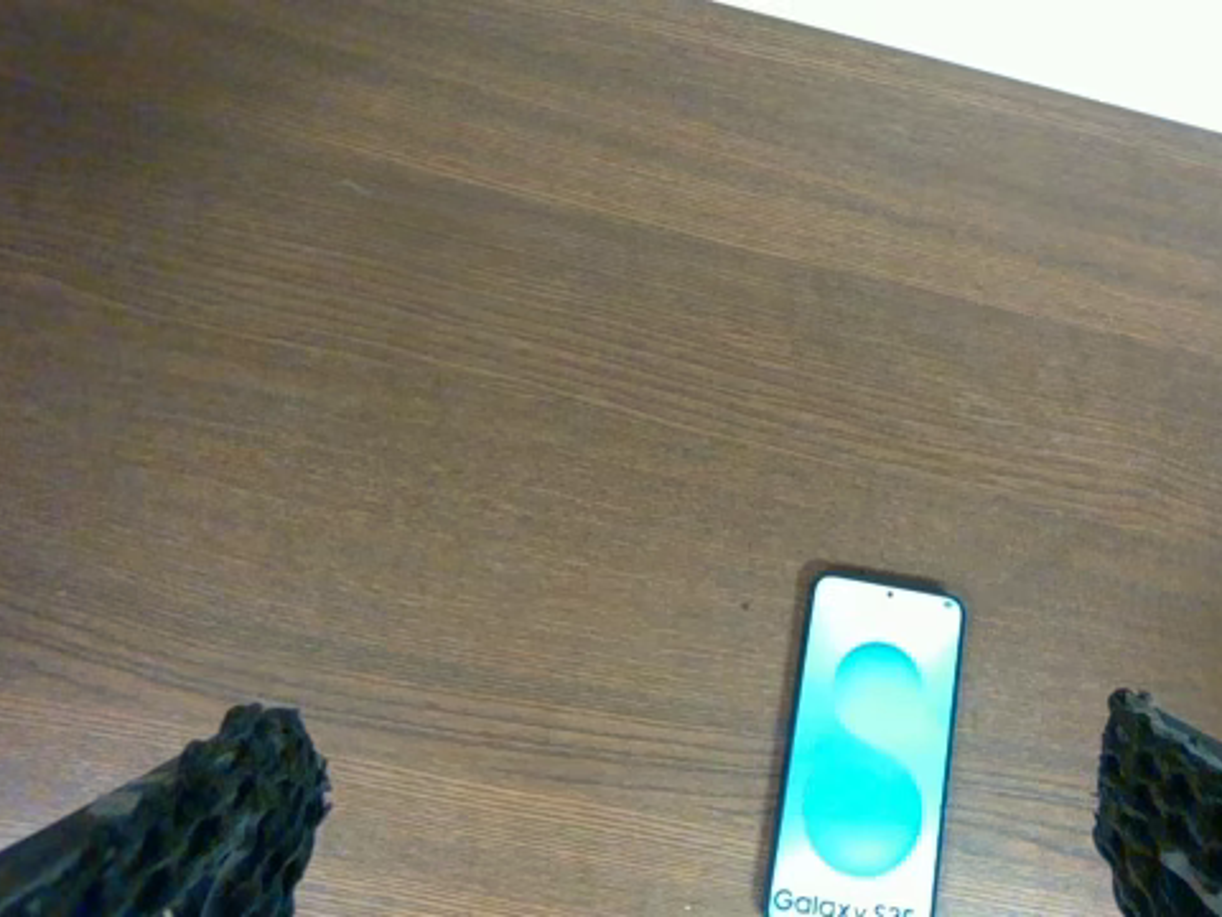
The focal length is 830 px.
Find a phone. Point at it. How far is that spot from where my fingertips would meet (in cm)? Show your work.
Where the fingertips would meet: at (705, 752), depth: about 9.5 cm
Phone: at (879, 666), depth: about 38.6 cm
Forward = object depth - fingertip depth = 38.6 - 9.5 = 29.1 cm
Right of the fingertips: about 7.8 cm
Down from the fingertips: about 6.3 cm
Distance = sqrt(forward^2 + right^2 + down^2) = sqrt(29.1^2 + 7.8^2 + 6.3^2) = 30.8 cm
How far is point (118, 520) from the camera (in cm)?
36.9
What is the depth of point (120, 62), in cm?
41.8
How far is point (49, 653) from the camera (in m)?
0.35
